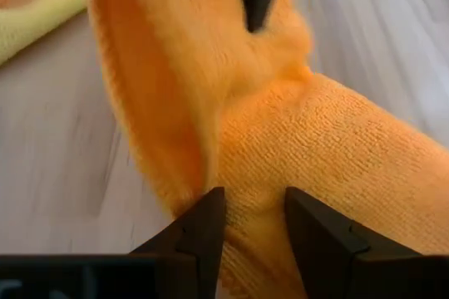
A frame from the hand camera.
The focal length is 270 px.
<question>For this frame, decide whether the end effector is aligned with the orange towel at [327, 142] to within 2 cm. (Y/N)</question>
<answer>N.</answer>
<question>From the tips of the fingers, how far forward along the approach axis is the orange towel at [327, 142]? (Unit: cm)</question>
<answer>1.8 cm.</answer>
